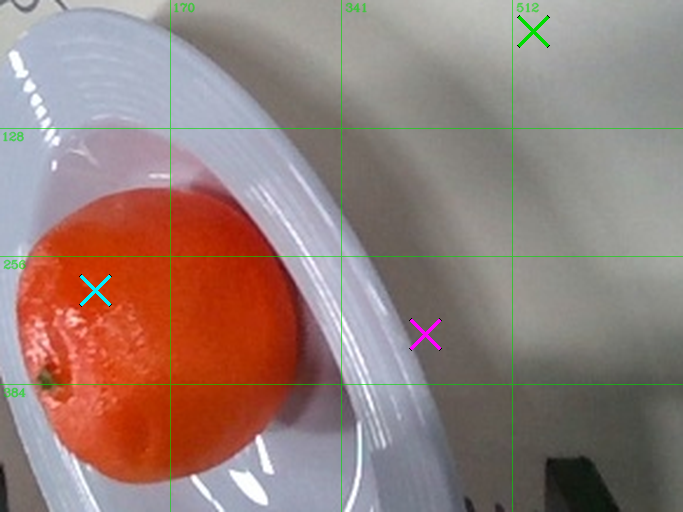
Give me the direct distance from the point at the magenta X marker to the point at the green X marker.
About 8 cm.
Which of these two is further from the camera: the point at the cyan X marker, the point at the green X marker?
The point at the cyan X marker.
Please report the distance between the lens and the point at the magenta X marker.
About 21 cm.
